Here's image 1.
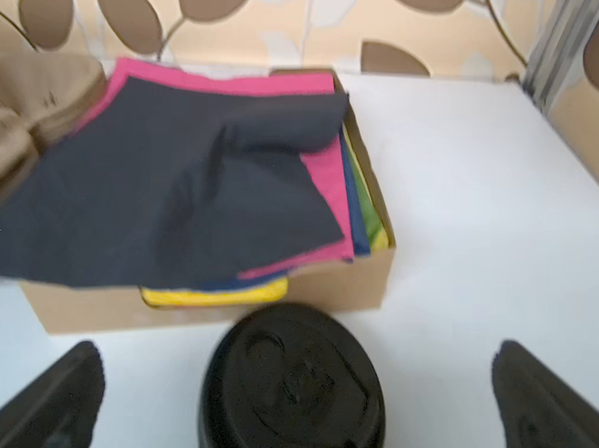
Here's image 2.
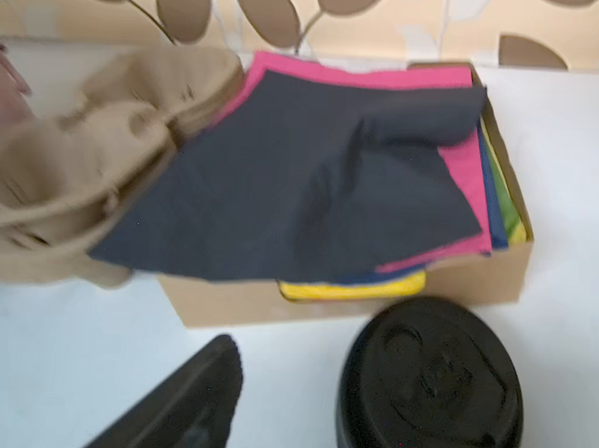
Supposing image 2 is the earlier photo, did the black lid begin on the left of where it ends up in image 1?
no
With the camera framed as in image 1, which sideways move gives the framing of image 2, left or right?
left
